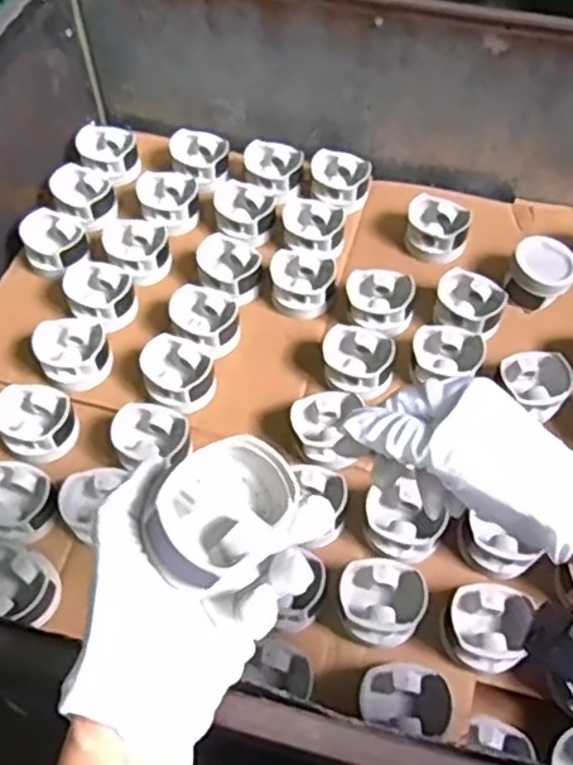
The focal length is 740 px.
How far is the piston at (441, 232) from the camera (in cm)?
93.3
